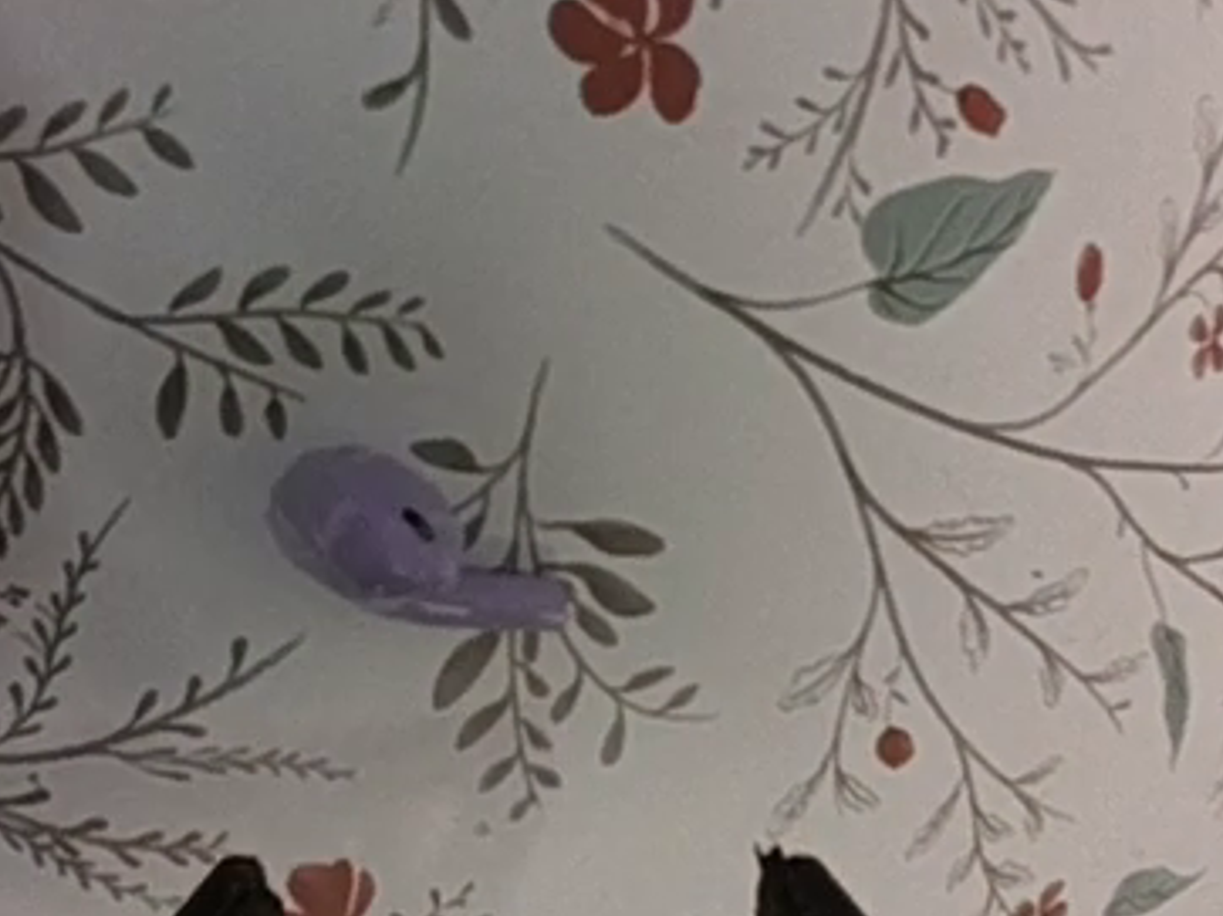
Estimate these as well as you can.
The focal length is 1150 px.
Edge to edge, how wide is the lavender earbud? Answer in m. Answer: 0.014 m
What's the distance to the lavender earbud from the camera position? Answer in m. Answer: 0.119 m
